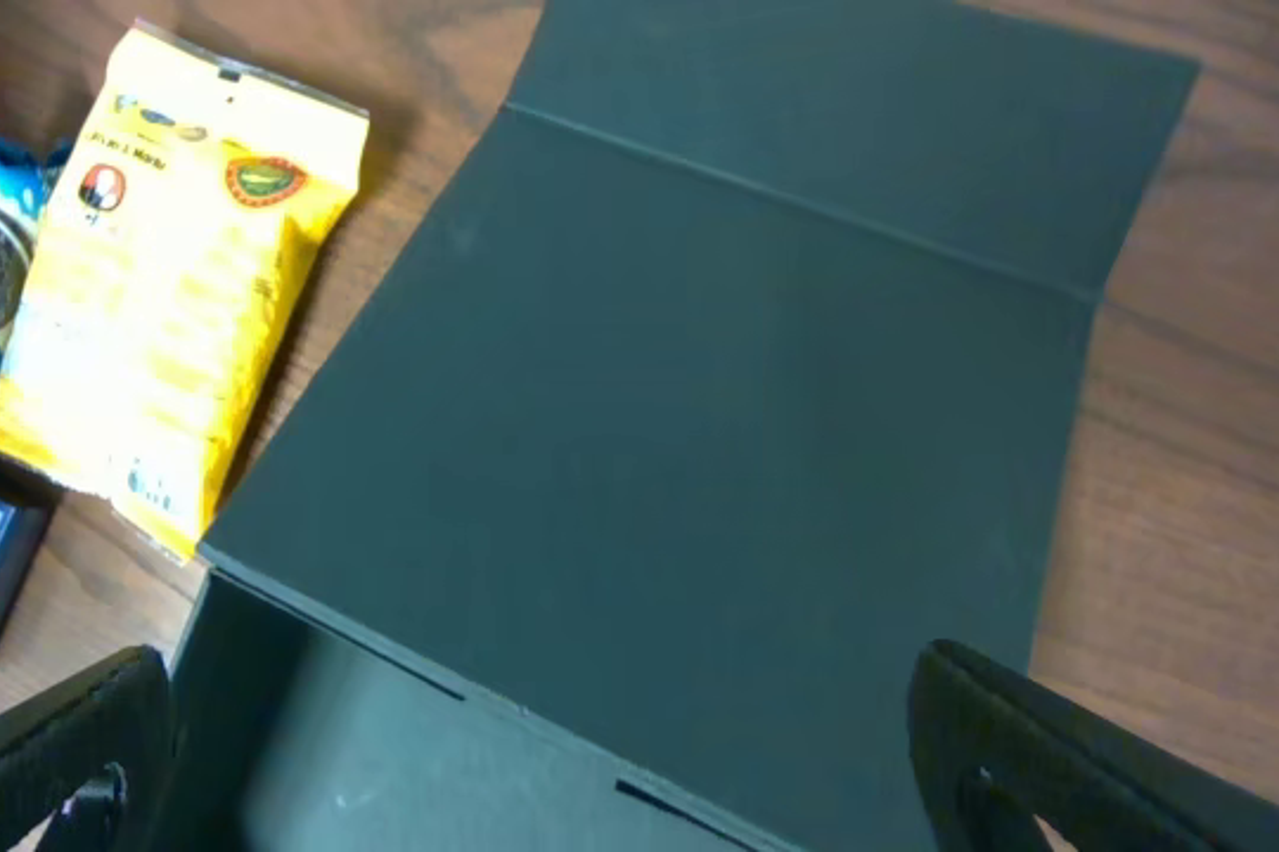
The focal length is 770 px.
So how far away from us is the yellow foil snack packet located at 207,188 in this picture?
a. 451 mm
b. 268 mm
b. 268 mm
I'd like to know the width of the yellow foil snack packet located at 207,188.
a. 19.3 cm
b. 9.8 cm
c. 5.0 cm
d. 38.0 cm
b. 9.8 cm
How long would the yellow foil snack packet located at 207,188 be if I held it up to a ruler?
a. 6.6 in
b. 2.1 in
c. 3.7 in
a. 6.6 in
